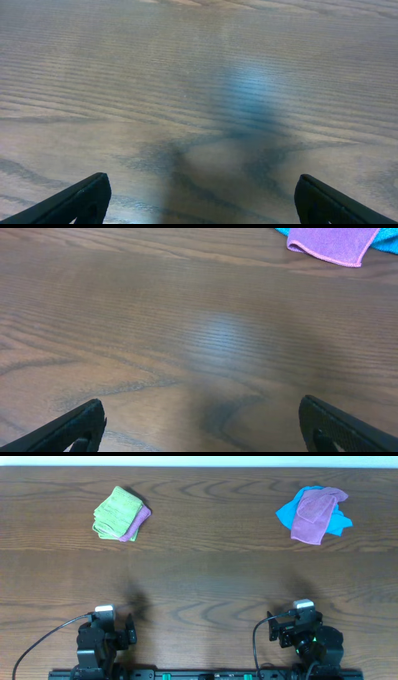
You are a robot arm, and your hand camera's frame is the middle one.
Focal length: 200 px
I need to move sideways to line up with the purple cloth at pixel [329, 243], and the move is 18 cm right.
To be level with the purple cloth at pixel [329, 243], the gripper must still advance 23 cm.
